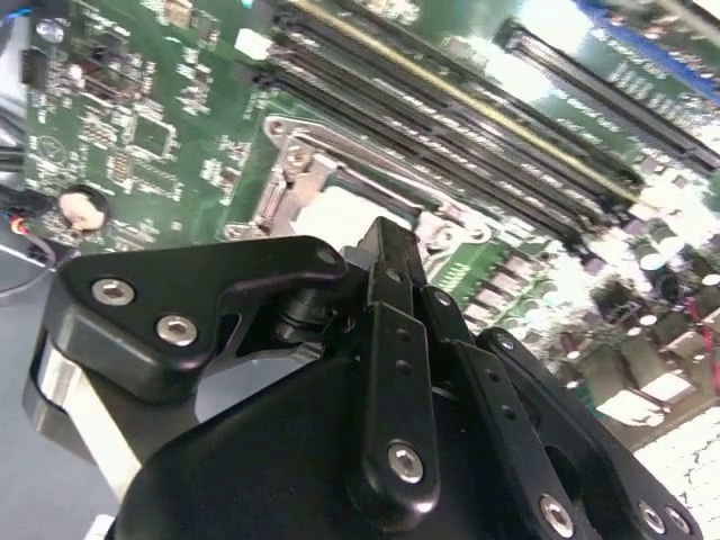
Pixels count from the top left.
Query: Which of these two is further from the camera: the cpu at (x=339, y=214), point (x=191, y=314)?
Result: cpu at (x=339, y=214)
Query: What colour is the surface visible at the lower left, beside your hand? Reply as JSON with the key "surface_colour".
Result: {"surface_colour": "grey"}
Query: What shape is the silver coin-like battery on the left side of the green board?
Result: Round, like a disc
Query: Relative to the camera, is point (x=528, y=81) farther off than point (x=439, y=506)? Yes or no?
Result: yes
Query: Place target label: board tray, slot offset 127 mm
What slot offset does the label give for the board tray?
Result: The label gives a slot offset of 127 mm.
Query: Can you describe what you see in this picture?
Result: A black multi-fingered robot hand reaches over a green computer circuit board that has a metal-framed processor socket and long dark slots.
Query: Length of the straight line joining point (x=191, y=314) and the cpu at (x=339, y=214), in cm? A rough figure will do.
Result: 12
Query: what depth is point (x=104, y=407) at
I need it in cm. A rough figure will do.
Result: 6
